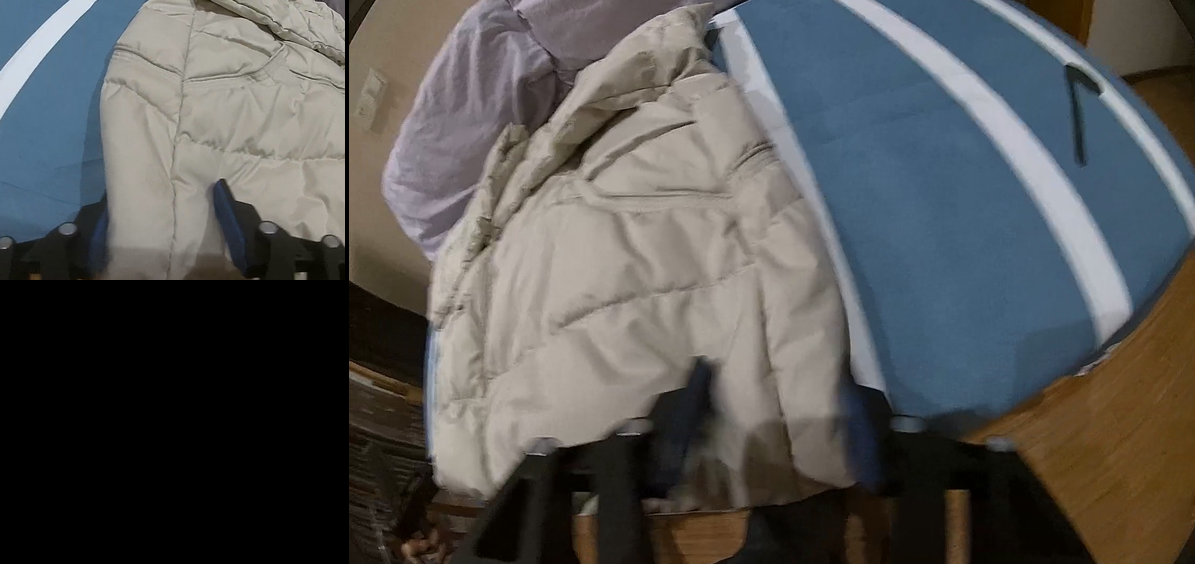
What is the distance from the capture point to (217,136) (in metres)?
0.124

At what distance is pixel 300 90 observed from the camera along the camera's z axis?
6.65 inches

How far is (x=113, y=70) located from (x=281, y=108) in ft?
0.408

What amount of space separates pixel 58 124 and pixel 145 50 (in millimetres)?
76

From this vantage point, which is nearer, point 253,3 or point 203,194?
point 203,194

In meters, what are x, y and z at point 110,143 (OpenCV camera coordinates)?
(-0.029, 0.002, 0.103)

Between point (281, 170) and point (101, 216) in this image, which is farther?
point (281, 170)

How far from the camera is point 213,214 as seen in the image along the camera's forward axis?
10.2cm

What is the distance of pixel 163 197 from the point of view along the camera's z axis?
9.5cm

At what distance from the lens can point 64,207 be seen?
110mm

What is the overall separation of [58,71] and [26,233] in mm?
112

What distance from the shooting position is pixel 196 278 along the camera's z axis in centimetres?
8.7

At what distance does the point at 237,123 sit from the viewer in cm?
13.4

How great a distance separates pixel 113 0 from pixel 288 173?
232 mm

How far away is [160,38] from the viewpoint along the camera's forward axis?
0.154 meters

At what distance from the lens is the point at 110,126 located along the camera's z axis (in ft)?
0.357

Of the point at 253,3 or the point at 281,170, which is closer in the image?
the point at 281,170

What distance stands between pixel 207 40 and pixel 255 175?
0.110 metres

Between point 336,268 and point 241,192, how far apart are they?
2.93 inches

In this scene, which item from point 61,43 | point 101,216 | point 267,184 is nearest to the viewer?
point 101,216

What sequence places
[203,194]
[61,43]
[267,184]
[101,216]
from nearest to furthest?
[101,216]
[203,194]
[267,184]
[61,43]

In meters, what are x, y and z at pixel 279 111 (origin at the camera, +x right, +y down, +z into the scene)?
(0.081, -0.021, 0.156)

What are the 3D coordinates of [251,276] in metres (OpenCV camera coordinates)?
(0.027, 0.048, 0.064)
